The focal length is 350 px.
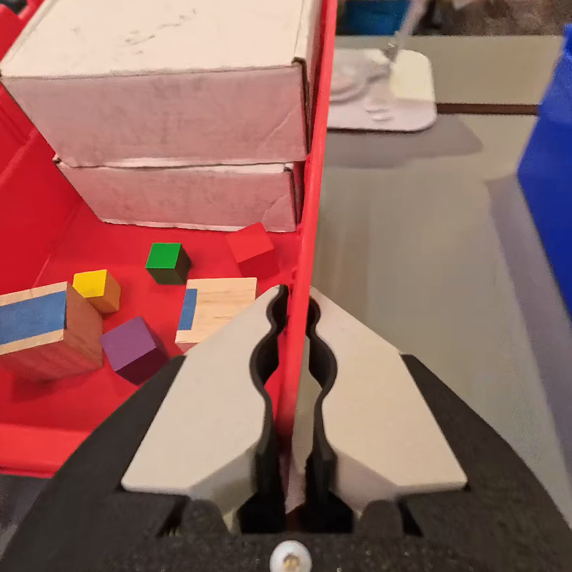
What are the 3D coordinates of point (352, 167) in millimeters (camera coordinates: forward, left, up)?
(344, -63, 109)

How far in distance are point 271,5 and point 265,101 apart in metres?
0.054

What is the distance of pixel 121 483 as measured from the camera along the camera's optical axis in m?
0.061

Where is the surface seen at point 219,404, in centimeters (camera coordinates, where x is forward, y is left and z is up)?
(7.8, 1.5, -2.8)

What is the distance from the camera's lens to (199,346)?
0.320 ft

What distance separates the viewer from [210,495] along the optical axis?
6.1cm

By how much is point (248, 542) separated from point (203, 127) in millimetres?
200

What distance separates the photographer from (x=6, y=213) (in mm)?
234

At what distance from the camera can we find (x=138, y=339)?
7.58 inches

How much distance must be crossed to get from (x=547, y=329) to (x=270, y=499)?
0.691ft

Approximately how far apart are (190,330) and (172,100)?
0.118 m

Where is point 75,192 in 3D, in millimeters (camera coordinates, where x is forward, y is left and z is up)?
(289, 165, 70)

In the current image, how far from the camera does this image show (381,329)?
23.8 centimetres

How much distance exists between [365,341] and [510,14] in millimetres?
2665

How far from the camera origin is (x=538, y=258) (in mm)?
265

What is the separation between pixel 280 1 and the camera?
7.88 inches

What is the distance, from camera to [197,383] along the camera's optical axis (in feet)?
0.276

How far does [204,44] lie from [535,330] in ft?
0.848
